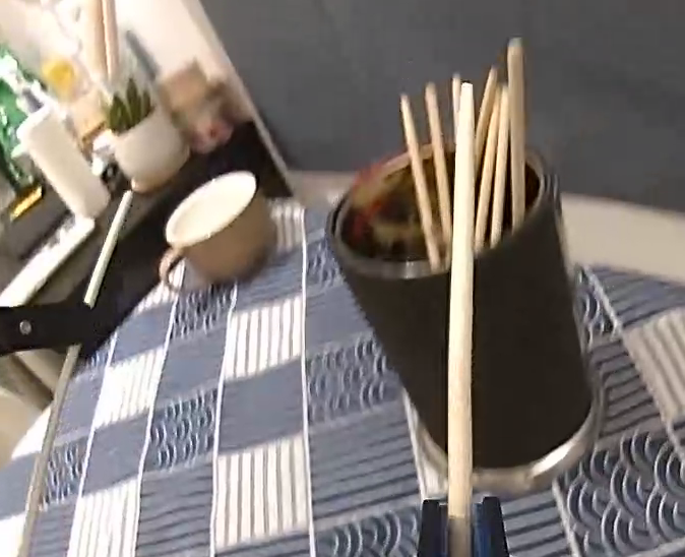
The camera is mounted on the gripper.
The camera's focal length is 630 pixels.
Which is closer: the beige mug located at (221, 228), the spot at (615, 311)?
the spot at (615, 311)
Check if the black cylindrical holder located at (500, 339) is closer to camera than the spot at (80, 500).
yes
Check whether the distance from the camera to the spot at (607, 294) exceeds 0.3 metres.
yes
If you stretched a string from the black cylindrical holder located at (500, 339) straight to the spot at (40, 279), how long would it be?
0.578 metres
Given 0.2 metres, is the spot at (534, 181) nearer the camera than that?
no
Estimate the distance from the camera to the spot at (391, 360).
0.306 metres
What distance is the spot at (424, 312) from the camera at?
0.257 metres
